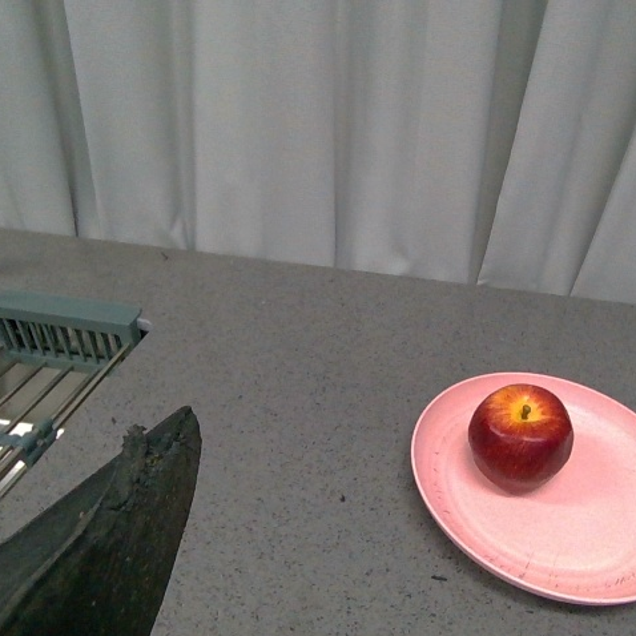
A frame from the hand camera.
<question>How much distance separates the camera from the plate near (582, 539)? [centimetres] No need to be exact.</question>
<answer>40 cm</answer>
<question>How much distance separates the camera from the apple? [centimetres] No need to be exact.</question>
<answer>40 cm</answer>
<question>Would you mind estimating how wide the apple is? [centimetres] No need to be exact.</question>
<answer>8 cm</answer>
